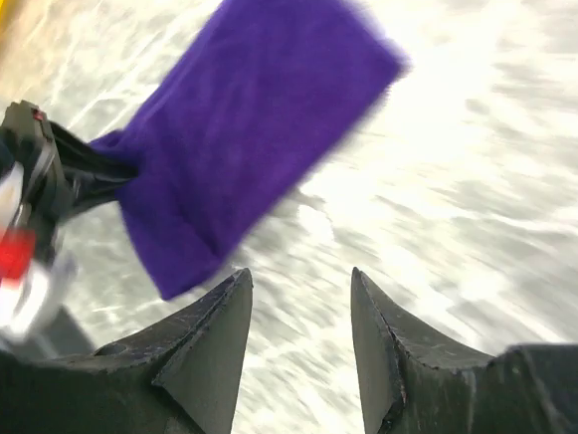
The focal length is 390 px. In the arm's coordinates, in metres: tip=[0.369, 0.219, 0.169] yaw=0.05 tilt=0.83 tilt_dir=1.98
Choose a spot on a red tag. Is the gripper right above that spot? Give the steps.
Red tag: at (10, 253)
Where the gripper would land: (382, 235)
Gap right in the image ≈ -0.133 m
Gap up in the image ≈ 0.006 m, ignoring height (the point only appears below the landing spot because of the viewpoint)
Image right, in the arm's axes = (cos(yaw), sin(yaw)) = (cos(0.05), sin(0.05)) = (0.999, 0.050)
Image up, in the arm's axes = (-sin(yaw), cos(yaw)) = (-0.050, 0.999)
Move = gap right × image right + gap up × image up = -0.133 × (0.999, 0.050) + 0.006 × (-0.050, 0.999) = (-0.133, -0.001) m
Goal = tip + move = (0.369, 0.219) + (-0.133, -0.001) = (0.236, 0.218) m
Length of the move = √((-0.133)² + (-0.001)²) = 0.133 m
Lined up (within 0.02 m)? 0.133 ≥ 0.02, so no
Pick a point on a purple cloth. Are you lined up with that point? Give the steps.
Purple cloth: at (280, 74)
Where the gripper would land: (382, 235)
Gap right in the image ≈ -0.081 m
Gap up in the image ≈ 0.123 m
Image right, in the arm's axes = (cos(yaw), sin(yaw)) = (cos(0.05), sin(0.05)) = (0.999, 0.050)
Image up, in the arm's axes = (-sin(yaw), cos(yaw)) = (-0.050, 0.999)
Move = gap right × image right + gap up × image up = -0.081 × (0.999, 0.050) + 0.123 × (-0.050, 0.999) = (-0.087, 0.119) m
Goal = tip + move = (0.369, 0.219) + (-0.087, 0.119) = (0.282, 0.338) m
Length of the move = √((-0.087)² + 0.119²) = 0.147 m
Lined up (within 0.02 m)? 0.147 ≥ 0.02, so no
